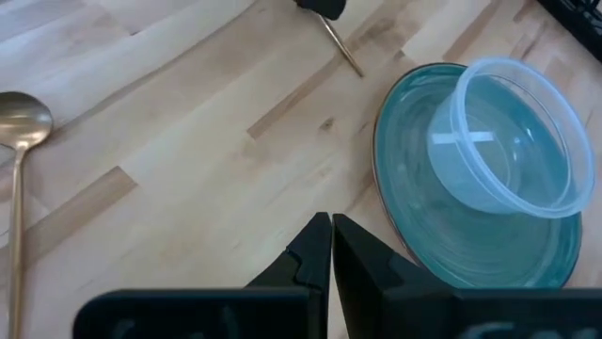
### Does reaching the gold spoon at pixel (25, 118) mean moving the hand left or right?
Left

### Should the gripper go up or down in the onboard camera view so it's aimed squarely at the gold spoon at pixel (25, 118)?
Up

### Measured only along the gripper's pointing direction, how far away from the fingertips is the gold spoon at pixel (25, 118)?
11.8 cm

